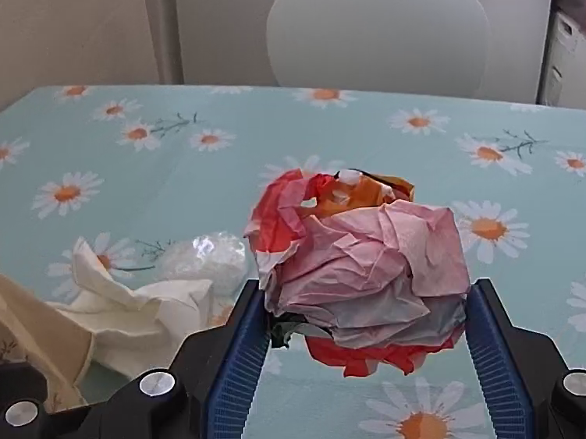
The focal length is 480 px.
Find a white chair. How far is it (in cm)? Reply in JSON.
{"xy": [376, 27], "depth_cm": 82.7}
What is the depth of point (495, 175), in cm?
35.4
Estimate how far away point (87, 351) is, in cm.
15.1
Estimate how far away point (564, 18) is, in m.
1.077
